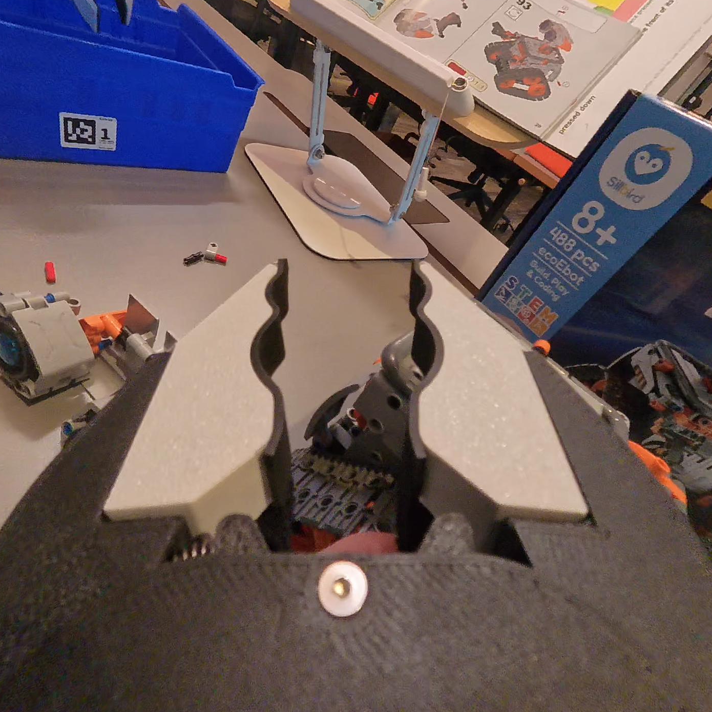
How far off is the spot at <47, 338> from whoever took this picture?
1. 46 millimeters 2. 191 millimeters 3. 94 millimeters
2. 191 millimeters
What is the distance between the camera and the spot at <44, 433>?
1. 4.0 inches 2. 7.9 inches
2. 7.9 inches
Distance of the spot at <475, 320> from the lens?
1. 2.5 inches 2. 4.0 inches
2. 4.0 inches
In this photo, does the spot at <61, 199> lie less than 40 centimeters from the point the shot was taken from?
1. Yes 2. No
1. Yes
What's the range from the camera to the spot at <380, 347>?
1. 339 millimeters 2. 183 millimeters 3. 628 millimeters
1. 339 millimeters
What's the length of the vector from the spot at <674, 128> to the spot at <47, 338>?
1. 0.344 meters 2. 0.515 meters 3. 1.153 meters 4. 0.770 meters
1. 0.344 meters
